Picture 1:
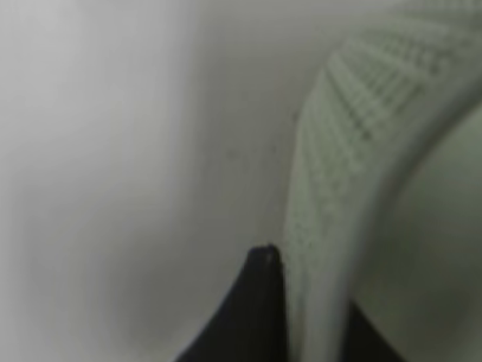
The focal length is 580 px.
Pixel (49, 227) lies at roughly 16.9 cm from the camera.
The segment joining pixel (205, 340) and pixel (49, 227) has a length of 9.7 cm.
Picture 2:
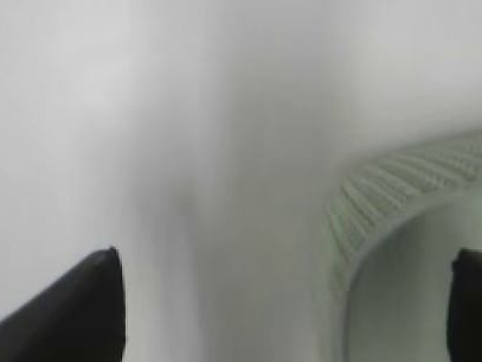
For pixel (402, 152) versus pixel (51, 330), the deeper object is pixel (402, 152).
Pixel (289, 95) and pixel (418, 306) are 10.7 cm apart.
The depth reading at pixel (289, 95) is 22.9 cm.
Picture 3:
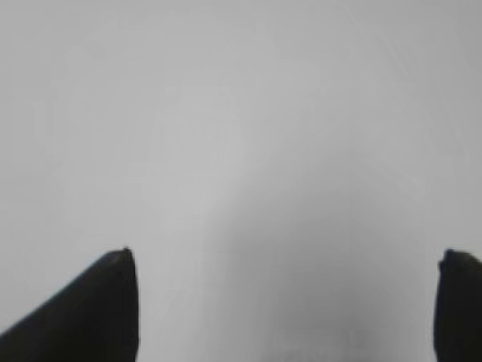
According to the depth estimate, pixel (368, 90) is 40.5 cm from the camera.
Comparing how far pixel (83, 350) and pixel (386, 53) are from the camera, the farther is pixel (386, 53).
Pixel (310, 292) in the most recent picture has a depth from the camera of 39.6 cm.
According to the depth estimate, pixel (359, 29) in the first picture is 15.8 cm from the camera.
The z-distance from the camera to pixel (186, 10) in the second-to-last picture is 21.8 cm.
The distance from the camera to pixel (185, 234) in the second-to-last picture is 24.1 cm.
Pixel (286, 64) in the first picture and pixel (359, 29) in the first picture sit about 2.3 cm from each other.
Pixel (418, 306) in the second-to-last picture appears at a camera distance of 25.0 cm.
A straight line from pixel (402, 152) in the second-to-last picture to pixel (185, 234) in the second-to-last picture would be 9.6 cm long.
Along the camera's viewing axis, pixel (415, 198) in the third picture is 39.7 cm out.
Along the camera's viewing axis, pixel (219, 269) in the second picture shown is 24.6 cm out.
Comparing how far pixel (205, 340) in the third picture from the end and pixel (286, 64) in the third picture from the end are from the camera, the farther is pixel (286, 64) in the third picture from the end.
